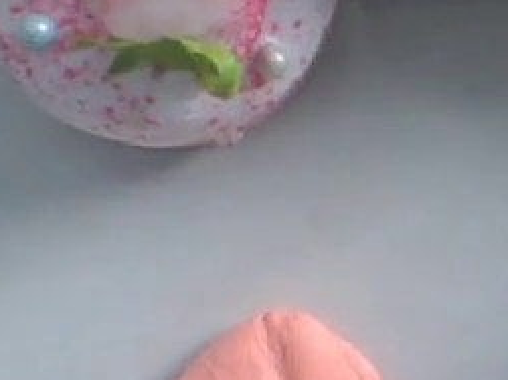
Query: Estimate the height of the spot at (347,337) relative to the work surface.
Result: About 0.0 centimetres
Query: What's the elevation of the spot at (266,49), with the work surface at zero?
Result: About 4.1 centimetres
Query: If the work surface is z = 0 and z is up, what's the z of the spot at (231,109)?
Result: About 3.3 centimetres
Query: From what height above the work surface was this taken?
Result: About 20.7 centimetres
